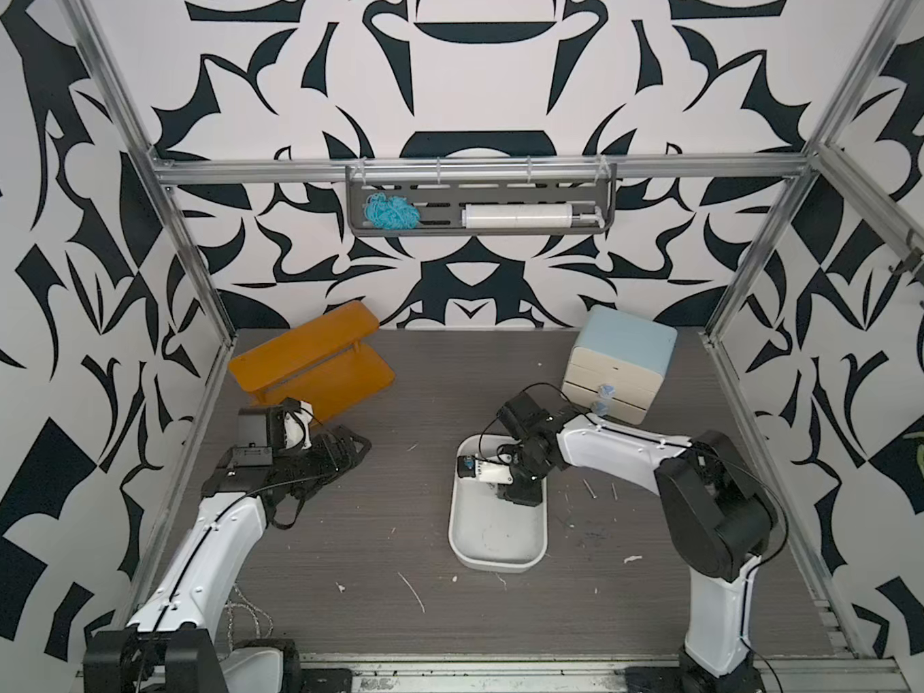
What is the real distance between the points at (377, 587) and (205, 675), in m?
0.457
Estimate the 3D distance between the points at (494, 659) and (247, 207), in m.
0.929
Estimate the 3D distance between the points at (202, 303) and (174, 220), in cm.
21.1
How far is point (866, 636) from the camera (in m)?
0.833
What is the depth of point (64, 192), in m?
0.752
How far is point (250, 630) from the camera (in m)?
0.808
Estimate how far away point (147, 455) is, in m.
0.954
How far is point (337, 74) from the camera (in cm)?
83.4
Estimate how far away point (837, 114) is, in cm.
85.7
